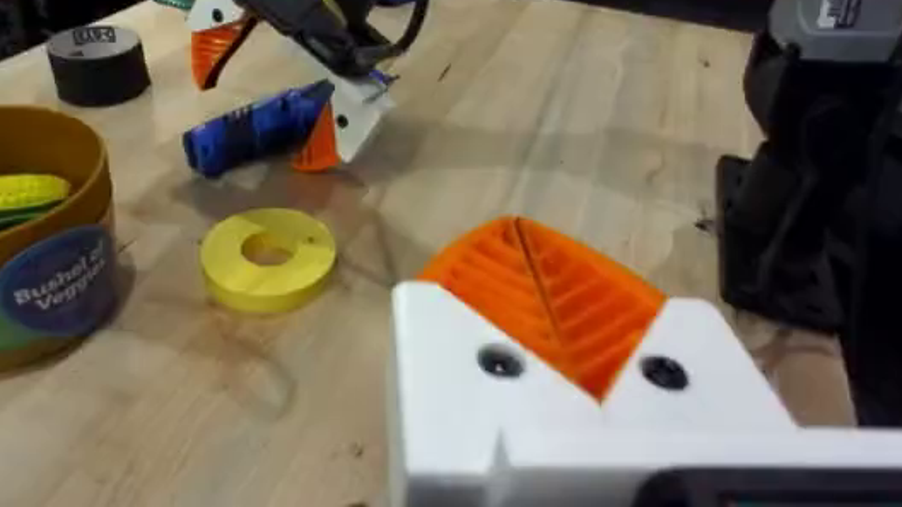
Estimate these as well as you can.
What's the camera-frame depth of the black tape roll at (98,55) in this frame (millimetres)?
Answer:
576 millimetres.
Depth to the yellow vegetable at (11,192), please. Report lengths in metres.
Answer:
0.353 metres.
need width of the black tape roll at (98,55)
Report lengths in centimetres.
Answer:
8.3 centimetres.
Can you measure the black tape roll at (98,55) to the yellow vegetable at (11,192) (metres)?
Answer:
0.263 metres.
